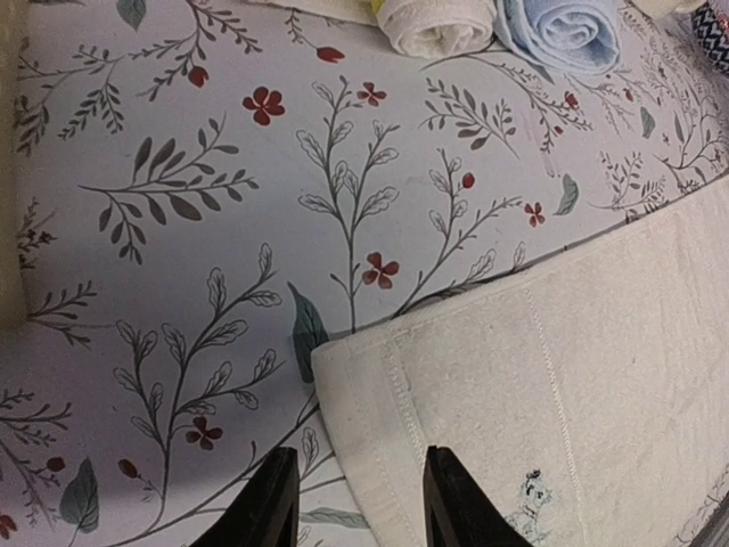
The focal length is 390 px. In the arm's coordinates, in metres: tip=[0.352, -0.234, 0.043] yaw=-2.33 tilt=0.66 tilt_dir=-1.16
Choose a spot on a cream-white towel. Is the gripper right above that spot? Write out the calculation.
Cream-white towel: at (571, 376)
Spot straight below the gripper: (330, 429)
Offset right in the image ≈ 0.117 m
Offset up in the image ≈ 0.010 m
Image right, in the arm's axes = (cos(yaw), sin(yaw)) = (cos(-2.33), sin(-2.33)) = (-0.688, -0.725)
Image up, in the arm's axes = (-sin(yaw), cos(yaw)) = (0.725, -0.688)
Move = offset right · image right + offset up · image up = 0.117 · (-0.688, -0.725) + 0.010 · (0.725, -0.688) = (-0.073, -0.092) m
Target = tip + move = (0.352, -0.234) + (-0.073, -0.092) = (0.279, -0.326) m
Distance to move = √((-0.073)² + (-0.092)²) = 0.117 m
Lined up (within 0.02 m)? 0.117 ≥ 0.02, so no
